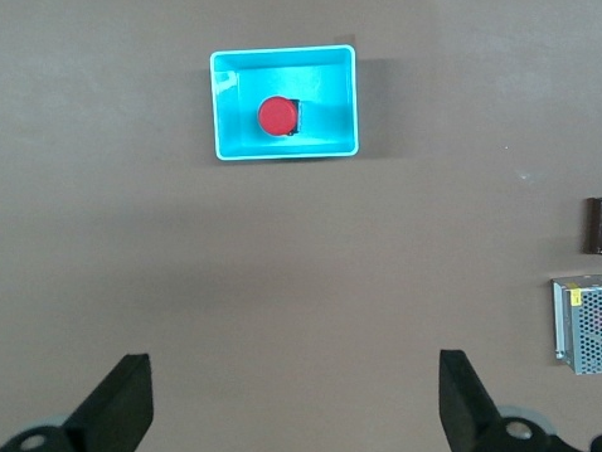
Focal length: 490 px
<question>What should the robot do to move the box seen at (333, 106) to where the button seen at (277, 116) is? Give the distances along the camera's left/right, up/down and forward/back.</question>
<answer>Left: 55 mm; down: 21 mm; back: 75 mm.</answer>
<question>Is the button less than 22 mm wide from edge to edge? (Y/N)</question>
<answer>N.</answer>
